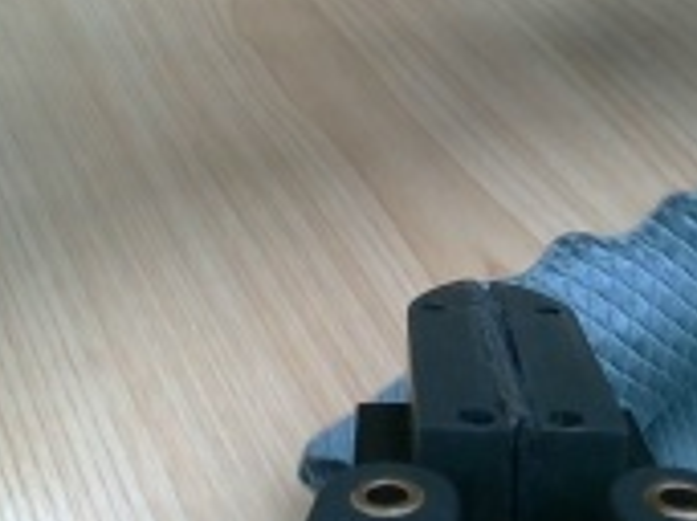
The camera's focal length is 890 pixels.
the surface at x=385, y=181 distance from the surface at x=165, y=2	0.09 m
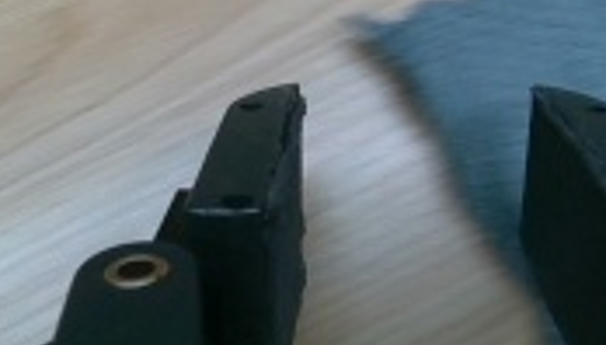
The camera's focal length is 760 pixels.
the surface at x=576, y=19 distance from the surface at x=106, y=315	0.09 m
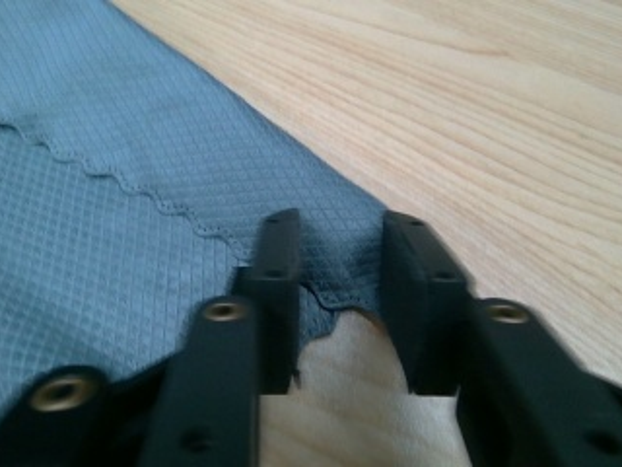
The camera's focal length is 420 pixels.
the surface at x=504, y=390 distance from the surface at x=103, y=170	0.10 m
